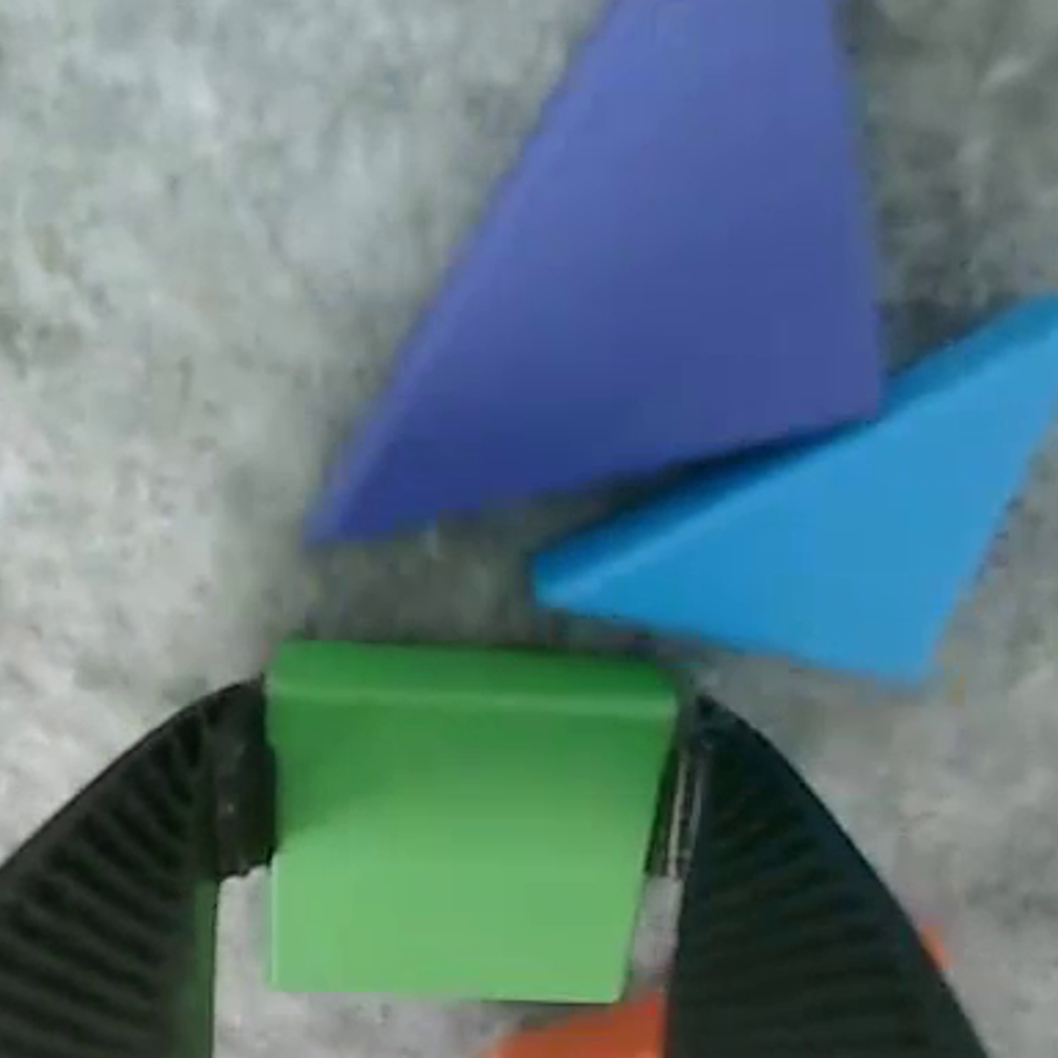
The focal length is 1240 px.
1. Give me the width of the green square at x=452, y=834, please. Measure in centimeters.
3.6cm
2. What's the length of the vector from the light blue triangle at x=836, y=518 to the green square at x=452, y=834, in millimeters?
44mm
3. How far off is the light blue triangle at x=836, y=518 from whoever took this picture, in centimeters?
10.2cm
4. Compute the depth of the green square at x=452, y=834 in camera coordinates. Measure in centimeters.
11.2cm
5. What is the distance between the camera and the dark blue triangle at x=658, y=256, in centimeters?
9.2cm
